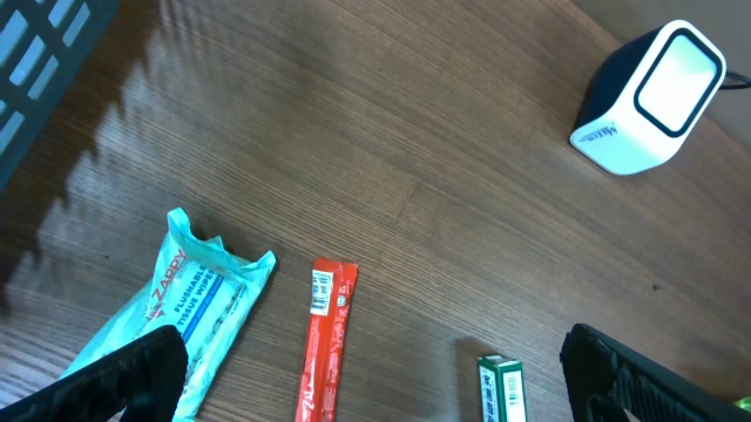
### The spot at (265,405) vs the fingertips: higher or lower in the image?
lower

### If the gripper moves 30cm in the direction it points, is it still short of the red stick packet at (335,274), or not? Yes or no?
no

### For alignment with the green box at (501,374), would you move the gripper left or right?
right

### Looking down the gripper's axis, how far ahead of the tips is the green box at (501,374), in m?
0.148

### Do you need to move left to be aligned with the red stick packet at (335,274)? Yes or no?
yes

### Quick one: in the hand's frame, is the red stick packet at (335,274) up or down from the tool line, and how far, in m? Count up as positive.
-0.102

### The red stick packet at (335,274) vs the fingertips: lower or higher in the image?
higher

